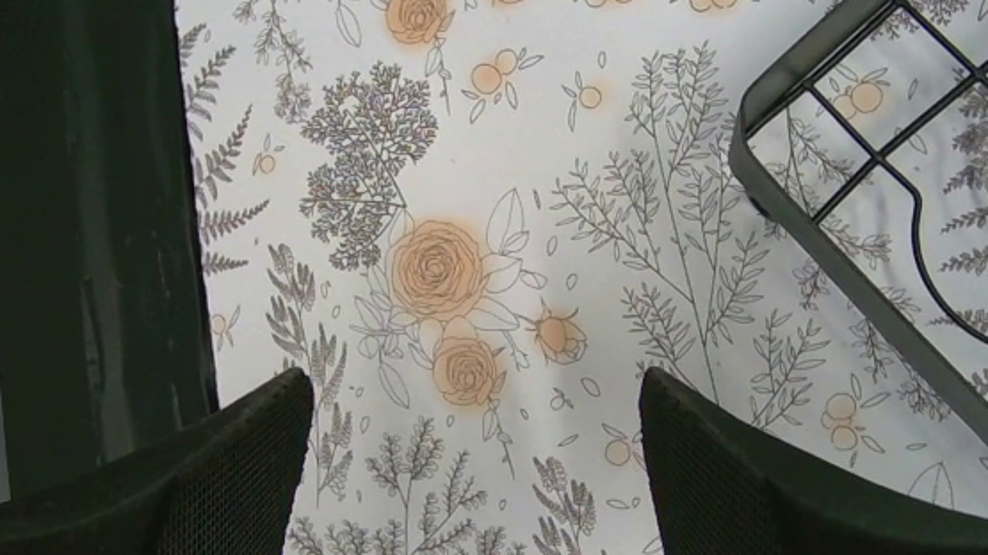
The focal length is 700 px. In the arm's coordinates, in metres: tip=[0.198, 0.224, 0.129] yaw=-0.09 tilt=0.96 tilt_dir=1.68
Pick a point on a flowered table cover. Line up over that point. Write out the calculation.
Flowered table cover: pixel (469, 72)
Going straight down, the gripper lands at: (562, 364)
Gap right in the picture: about -0.036 m
Gap up in the picture: about 0.115 m
Picture right, in the arm's axes = (cos(yaw), sin(yaw)) = (cos(-0.09), sin(-0.09)) = (0.996, -0.090)
Picture up, in the arm's axes = (-sin(yaw), cos(yaw)) = (0.090, 0.996)
Move = gap right * picture right + gap up * picture up = -0.036 * (0.996, -0.090) + 0.115 * (0.090, 0.996) = (-0.026, 0.118) m
Target = tip + move = (0.198, 0.224) + (-0.026, 0.118) = (0.172, 0.342) m
Length of the move = sqrt((-0.026)^2 + 0.118^2) = 0.121 m
Lined up before moving (within 0.02 m)? 0.121 >= 0.02, so no
